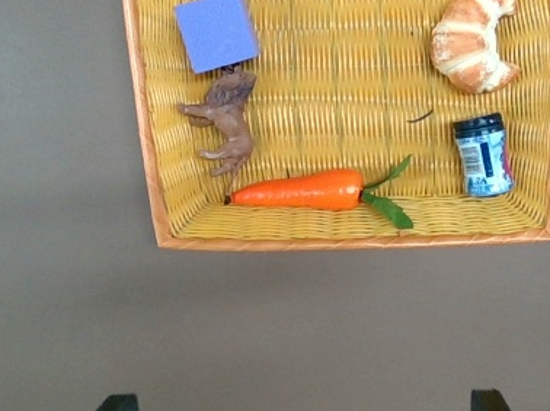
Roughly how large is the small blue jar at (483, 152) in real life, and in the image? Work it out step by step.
Real size: about 7.7 cm
Opposite edges: (476, 118), (493, 195)
Size in pixels = sqrt((493 - 476)^2 + (195 - 118)^2) = 79 px
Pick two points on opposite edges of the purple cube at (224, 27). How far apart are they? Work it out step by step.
Real size: about 6.3 cm
Opposite edges: (183, 41), (250, 20)
Size in pixels = sqrt((250 - 183)^2 + (41 - 20)^2) = 70 px
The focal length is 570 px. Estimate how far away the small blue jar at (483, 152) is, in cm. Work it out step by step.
Distance from the camera = focal length * real size / size in pixels = 570 * 7.7 / 79 = 55.6 cm
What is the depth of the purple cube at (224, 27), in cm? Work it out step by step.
Distance from the camera = focal length * real size / size in pixels = 570 * 6.3 / 70 = 51.3 cm
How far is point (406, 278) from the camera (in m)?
0.605
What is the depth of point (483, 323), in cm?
61.3
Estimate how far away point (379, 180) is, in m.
0.587
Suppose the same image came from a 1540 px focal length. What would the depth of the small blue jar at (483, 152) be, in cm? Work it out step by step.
Distance from the camera = focal length * real size / size in pixels = 1540 * 7.7 / 79 = 150.1 cm
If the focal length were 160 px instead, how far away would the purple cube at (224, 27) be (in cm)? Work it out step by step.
Distance from the camera = focal length * real size / size in pixels = 160 * 6.3 / 70 = 14.4 cm
